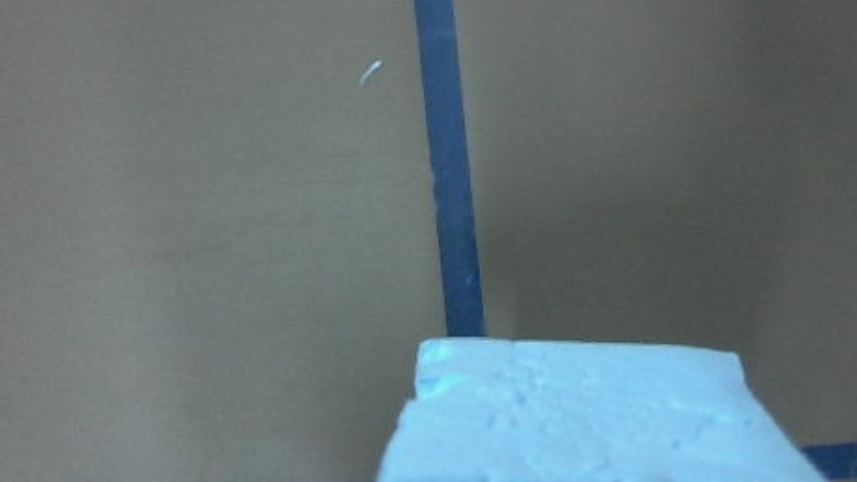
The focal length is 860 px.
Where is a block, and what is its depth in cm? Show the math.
Position in the image: (553, 471)
Edge pixels: (380, 469), (813, 469)
Size in pixels = 813 - 380 = 433 px
Physical size ≈ 5.7 cm
Depth = focal length × physical size / size in pixels = 860 × 5.7 / 433 = 11.3 cm
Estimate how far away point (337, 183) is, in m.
0.22
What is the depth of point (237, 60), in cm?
22.2
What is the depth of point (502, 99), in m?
0.22
